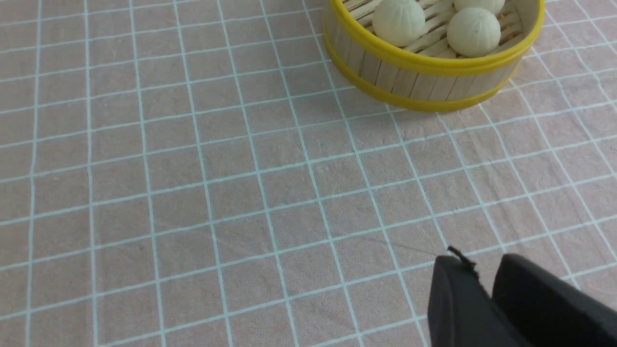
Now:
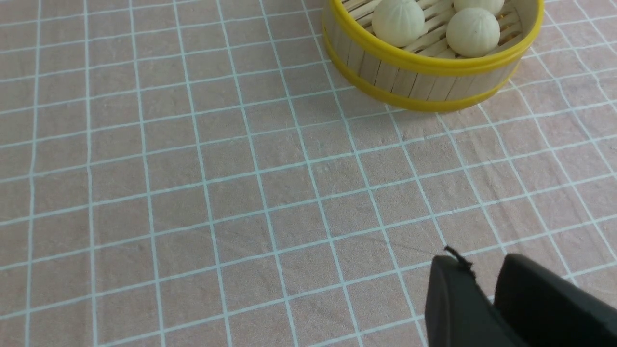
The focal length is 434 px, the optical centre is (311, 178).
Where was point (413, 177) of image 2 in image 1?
[414, 177]
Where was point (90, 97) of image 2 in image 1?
[91, 97]
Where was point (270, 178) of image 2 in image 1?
[271, 178]
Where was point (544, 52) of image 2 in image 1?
[545, 52]
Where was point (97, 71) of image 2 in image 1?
[98, 71]
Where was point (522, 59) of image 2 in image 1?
[523, 58]
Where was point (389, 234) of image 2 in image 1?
[389, 234]
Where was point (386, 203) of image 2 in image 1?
[386, 203]
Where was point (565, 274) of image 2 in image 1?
[565, 275]
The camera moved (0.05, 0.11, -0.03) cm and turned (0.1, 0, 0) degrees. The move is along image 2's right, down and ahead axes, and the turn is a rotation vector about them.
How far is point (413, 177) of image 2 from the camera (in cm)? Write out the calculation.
Same point in image 1: (414, 177)
Lens distortion: small
Without the rotation = (414, 177) rotated by (-0.1, 0, 0) degrees = (414, 178)
Disparity in x = 414 - 413 = 1 px, too small to triangulate
Depth ~ 41.3 cm
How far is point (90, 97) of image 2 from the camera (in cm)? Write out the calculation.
Same point in image 1: (91, 97)
Lens distortion: small
Without the rotation = (91, 97) rotated by (-0.1, 0, 0) degrees = (91, 98)
Disparity in x = 91 - 90 = 1 px, too small to triangulate
Depth ~ 42.0 cm
